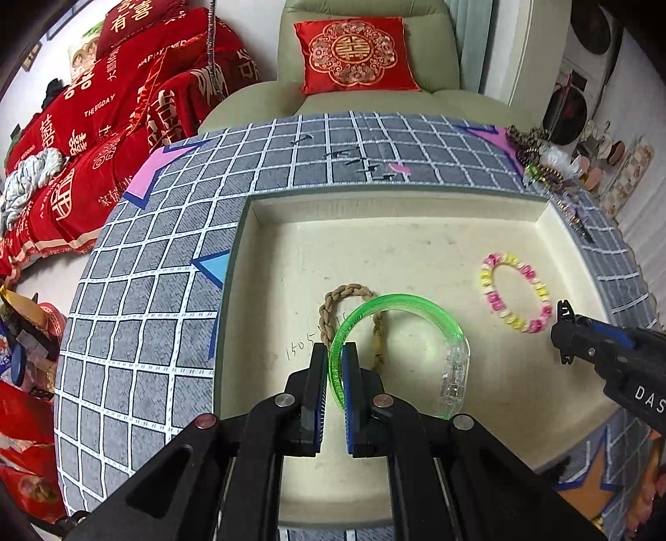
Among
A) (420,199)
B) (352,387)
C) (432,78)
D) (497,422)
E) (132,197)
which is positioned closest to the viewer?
(352,387)

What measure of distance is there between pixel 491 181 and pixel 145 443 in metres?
0.417

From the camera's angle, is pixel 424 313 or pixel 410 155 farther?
pixel 410 155

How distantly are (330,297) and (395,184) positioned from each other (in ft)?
0.338

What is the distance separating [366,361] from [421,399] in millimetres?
41

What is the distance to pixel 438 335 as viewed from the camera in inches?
6.09

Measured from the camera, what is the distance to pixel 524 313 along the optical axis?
159mm

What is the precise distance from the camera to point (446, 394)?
127 millimetres

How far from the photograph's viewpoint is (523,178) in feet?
0.837

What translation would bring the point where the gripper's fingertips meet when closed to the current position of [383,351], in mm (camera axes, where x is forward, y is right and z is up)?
(19, 29, -5)

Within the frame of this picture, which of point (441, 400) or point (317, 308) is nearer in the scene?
point (441, 400)

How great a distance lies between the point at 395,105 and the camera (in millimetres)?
595

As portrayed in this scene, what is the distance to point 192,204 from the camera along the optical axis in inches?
9.21

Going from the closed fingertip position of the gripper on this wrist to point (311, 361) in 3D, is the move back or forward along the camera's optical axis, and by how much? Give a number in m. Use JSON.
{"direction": "back", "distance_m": 0.027}

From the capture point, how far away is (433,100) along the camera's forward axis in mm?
633

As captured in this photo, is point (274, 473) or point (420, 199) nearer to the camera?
point (274, 473)

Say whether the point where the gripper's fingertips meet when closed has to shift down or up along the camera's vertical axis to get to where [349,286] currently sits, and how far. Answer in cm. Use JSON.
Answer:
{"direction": "up", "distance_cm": 3.4}

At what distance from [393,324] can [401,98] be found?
78.6 cm

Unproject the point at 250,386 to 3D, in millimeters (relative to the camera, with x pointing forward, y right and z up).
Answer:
(138, -51, -60)

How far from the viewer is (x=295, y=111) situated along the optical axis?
59.1 centimetres

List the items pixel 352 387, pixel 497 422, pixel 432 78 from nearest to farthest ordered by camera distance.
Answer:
pixel 352 387 < pixel 497 422 < pixel 432 78

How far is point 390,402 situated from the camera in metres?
0.078

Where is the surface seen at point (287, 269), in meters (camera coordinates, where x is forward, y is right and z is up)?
(0.183, -0.035, 0.011)

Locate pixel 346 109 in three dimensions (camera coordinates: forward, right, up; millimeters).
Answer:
(598, 28, 492)

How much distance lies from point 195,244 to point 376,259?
0.158 metres

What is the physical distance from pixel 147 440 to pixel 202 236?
178 mm

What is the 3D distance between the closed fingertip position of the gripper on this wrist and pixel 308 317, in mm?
40
